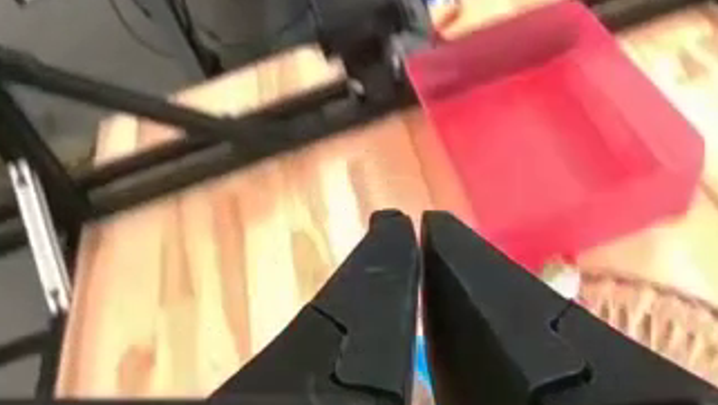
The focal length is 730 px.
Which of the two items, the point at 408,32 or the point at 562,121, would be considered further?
the point at 408,32

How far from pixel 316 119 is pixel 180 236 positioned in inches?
7.33

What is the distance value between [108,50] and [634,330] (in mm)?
2293

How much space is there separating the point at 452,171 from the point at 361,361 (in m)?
0.628

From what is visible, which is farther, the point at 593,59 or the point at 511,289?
the point at 593,59

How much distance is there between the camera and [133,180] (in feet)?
2.687

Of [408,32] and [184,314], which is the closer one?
[184,314]

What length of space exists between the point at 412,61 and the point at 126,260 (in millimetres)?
356

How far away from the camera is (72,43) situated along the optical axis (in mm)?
2593

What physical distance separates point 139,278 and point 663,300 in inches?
18.78

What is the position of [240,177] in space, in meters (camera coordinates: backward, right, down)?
(-0.785, -0.127, -0.028)

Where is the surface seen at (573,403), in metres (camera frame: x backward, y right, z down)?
(-0.059, 0.017, 0.016)

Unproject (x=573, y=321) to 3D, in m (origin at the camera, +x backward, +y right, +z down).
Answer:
(-0.073, 0.021, 0.011)

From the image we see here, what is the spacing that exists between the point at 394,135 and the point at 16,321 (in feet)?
5.203

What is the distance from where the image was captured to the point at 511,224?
0.572 m

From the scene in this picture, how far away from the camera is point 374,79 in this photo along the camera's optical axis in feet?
2.498

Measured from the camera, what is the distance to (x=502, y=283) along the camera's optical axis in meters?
0.081

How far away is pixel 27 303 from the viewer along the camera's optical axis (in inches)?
78.94

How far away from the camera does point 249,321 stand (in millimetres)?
651

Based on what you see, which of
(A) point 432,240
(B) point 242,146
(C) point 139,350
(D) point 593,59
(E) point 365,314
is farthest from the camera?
(B) point 242,146

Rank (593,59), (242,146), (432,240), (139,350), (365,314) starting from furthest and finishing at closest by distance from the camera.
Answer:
(242,146) > (593,59) > (139,350) > (432,240) > (365,314)

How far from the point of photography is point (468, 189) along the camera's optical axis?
0.672 m

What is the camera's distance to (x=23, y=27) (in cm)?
277.8
